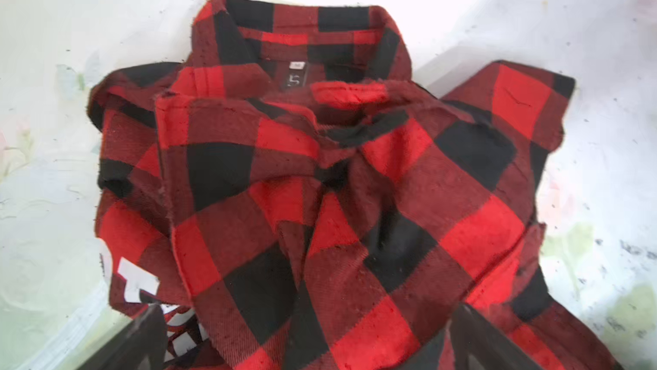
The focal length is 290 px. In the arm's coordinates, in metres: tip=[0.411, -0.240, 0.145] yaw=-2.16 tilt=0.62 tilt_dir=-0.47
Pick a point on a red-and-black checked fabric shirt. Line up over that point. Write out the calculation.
Red-and-black checked fabric shirt: pixel (318, 204)
Spot straight below the gripper: (316, 286)
Error right in the picture ≈ 0.000 m
Error up in the picture ≈ 0.036 m
Picture right, in the arm's axes = (cos(yaw), sin(yaw)) = (cos(-2.16), sin(-2.16)) = (-0.556, -0.831)
Picture up, in the arm's axes = (-sin(yaw), cos(yaw)) = (0.831, -0.556)
Move = error right × picture right + error up × picture up = 0.000 × (-0.556, -0.831) + 0.036 × (0.831, -0.556) = (0.030, -0.020) m
Target = tip + move = (0.411, -0.240) + (0.030, -0.020) = (0.441, -0.260) m
Distance to move = √(0.030² + (-0.020)²) = 0.036 m
Lined up before moving (within 0.02 m)? 0.036 ≥ 0.02, so no
